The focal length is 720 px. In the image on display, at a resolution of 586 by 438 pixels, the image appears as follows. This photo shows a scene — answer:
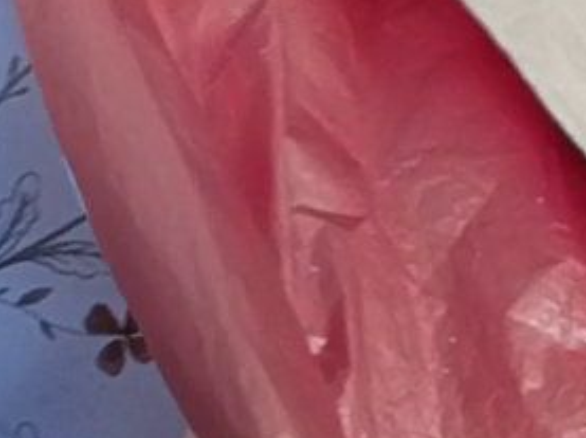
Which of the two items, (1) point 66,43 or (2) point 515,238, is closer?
(1) point 66,43

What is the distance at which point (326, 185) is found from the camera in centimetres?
14.9

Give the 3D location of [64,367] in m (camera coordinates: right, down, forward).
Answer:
(-0.040, 0.024, 0.118)

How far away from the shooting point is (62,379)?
117 millimetres

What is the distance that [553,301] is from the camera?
17.2 cm

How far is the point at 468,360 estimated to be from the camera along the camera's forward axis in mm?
158

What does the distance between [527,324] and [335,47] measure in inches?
3.15

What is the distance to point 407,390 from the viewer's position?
5.85 inches

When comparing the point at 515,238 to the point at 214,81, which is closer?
the point at 214,81

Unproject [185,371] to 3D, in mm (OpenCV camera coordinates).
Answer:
(-20, 27, 126)

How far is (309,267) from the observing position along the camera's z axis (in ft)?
0.470

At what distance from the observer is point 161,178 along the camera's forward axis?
130 millimetres

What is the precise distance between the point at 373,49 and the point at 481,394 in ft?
0.272

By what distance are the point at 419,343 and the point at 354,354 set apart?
0.057ft

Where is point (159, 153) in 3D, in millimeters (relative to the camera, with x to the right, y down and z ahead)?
(-24, -12, 131)

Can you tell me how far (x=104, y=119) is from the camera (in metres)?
0.128

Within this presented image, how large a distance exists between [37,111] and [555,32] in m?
0.113

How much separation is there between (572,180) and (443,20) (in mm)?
52

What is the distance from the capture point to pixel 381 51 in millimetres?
163

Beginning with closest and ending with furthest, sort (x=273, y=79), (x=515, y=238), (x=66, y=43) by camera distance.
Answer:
(x=66, y=43) → (x=273, y=79) → (x=515, y=238)

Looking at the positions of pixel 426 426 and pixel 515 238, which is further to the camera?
pixel 515 238

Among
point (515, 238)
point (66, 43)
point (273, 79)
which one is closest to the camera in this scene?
point (66, 43)
